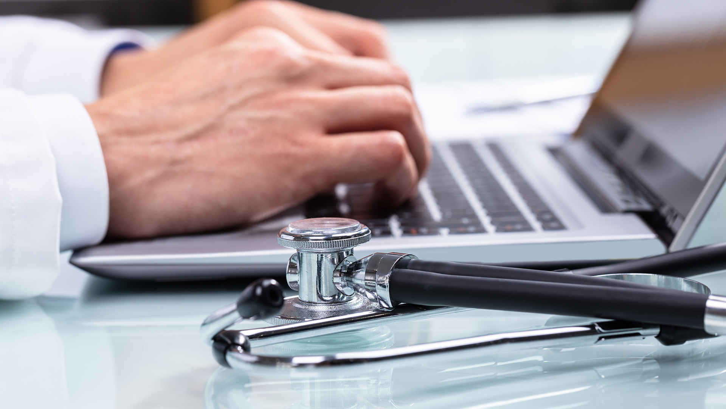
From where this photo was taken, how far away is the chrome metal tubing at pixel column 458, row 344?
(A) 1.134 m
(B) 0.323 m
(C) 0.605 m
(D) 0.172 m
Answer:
(B) 0.323 m
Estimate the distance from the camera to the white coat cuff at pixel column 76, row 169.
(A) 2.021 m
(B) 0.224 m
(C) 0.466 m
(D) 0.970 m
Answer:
(C) 0.466 m
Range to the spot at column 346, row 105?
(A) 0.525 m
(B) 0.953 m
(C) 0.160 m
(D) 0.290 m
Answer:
(A) 0.525 m
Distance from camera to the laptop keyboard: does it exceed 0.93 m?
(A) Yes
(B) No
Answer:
(B) No
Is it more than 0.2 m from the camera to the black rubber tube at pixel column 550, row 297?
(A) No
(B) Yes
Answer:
(B) Yes
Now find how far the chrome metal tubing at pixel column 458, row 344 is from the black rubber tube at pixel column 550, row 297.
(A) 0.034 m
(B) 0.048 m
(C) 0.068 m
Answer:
(A) 0.034 m
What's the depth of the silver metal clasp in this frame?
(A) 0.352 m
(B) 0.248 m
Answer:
(A) 0.352 m
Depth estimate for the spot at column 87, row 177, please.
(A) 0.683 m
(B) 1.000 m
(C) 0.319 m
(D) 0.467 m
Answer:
(D) 0.467 m
